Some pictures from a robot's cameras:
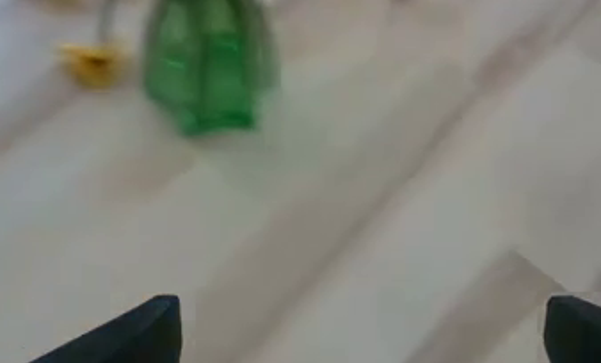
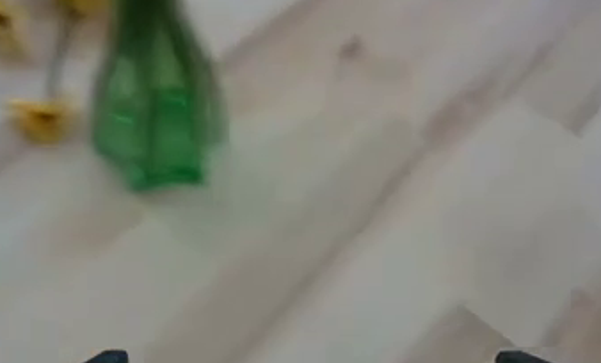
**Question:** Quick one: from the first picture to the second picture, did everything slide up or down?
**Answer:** down

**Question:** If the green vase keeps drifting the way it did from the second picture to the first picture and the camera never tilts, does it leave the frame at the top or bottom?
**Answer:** top

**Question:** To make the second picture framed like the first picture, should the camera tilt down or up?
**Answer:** down

